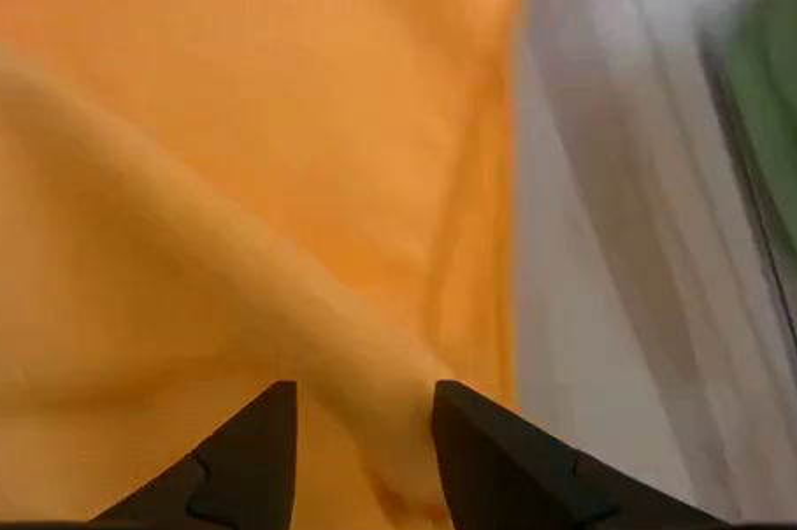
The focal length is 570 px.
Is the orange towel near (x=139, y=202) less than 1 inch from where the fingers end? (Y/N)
N
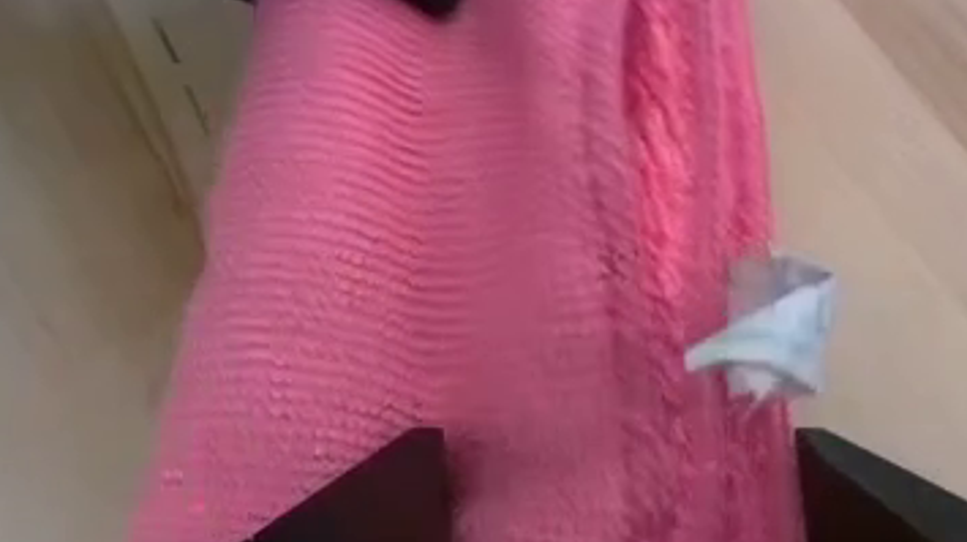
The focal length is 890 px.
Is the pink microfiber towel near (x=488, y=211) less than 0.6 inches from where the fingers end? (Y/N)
N
